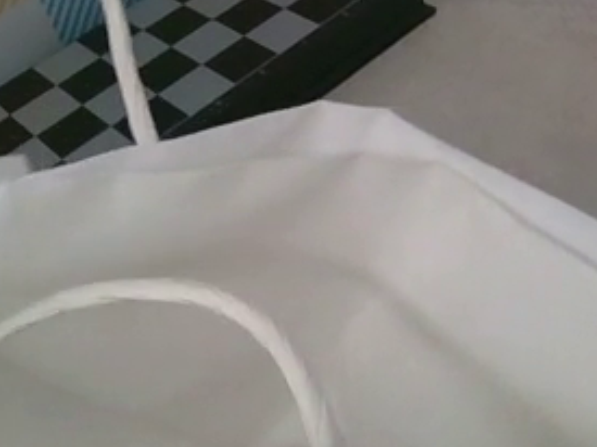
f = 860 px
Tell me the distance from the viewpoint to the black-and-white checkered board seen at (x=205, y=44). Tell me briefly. 24.5 inches from the camera.
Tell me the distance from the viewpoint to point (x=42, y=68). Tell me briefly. 25.5 inches from the camera.
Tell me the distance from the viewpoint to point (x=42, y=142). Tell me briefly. 23.0 inches from the camera.
